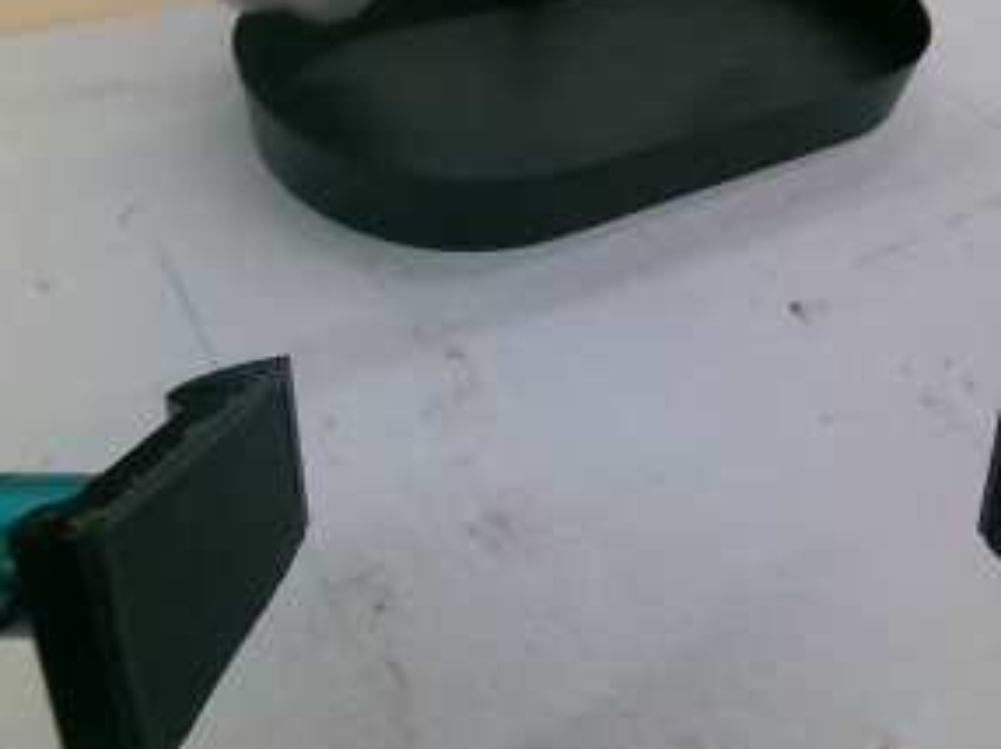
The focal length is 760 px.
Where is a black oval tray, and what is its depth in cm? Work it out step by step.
Location: (575, 75)
Edges: (246, 91), (901, 91)
Size in the image = 901 - 246 = 655 px
Real size ~ 25.4 cm
Distance from the camera = focal length * real size / size in the image = 760 * 25.4 / 655 = 29.5 cm
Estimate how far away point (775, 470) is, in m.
0.217
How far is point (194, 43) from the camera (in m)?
0.302
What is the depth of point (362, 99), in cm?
28.9
